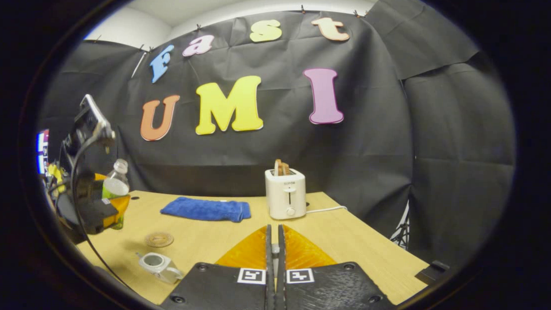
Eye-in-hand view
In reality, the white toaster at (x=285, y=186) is 127 mm wide.
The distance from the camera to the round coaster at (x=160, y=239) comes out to 355 mm.
